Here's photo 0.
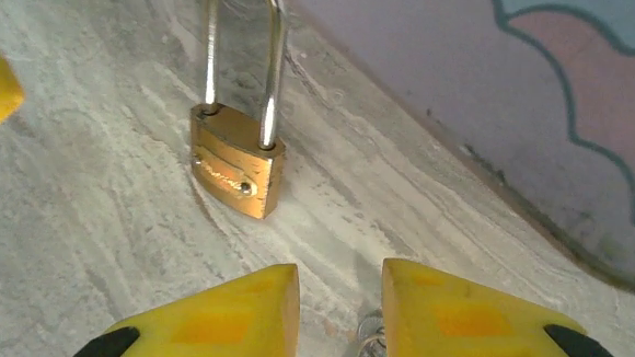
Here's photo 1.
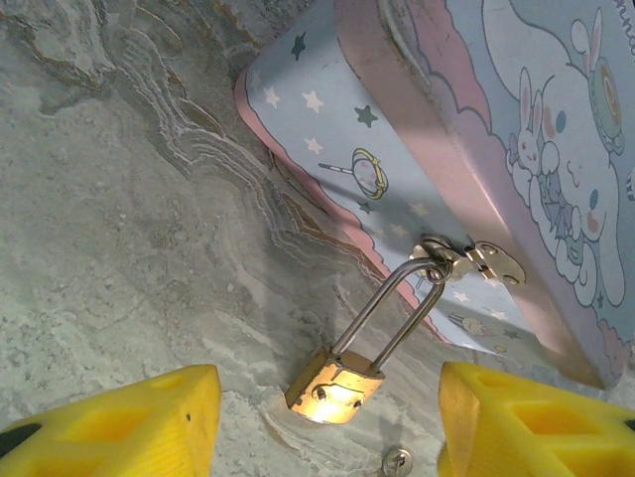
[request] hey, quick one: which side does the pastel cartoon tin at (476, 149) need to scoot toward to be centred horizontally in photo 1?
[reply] Left
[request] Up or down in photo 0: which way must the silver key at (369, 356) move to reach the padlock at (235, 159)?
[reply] Up
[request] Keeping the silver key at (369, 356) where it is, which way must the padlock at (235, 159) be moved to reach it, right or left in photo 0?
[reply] Right
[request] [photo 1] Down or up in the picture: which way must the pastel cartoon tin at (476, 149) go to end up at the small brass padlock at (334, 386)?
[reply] Down
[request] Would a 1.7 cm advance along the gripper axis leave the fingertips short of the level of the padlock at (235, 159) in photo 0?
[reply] Yes
